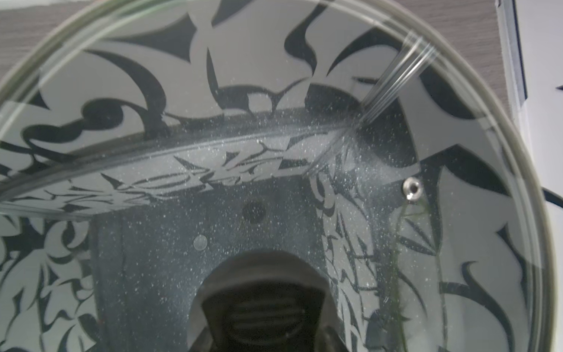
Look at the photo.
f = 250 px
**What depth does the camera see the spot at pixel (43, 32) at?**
21.9 centimeters

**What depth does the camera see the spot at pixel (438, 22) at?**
24.4 centimeters

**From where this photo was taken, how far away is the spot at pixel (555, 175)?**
26.8 centimeters

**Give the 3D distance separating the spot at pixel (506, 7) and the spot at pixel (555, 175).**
16.6 centimeters

